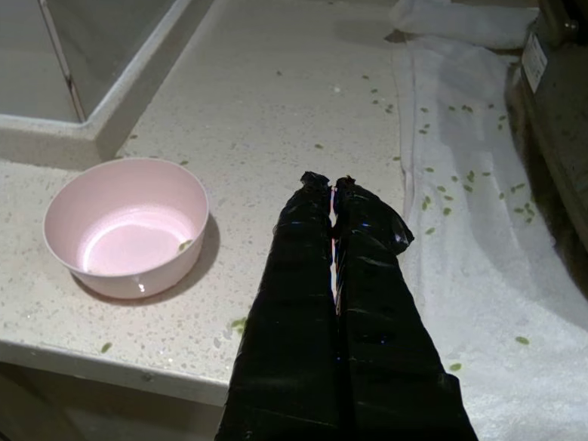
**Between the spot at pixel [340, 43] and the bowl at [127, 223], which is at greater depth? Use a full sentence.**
For the spot at pixel [340, 43] versus the bowl at [127, 223], the deeper object is the spot at pixel [340, 43].

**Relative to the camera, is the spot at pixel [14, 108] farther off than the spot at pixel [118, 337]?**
yes

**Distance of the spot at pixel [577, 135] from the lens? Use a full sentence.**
Along the camera's viewing axis, the spot at pixel [577, 135] is 36.8 cm out.

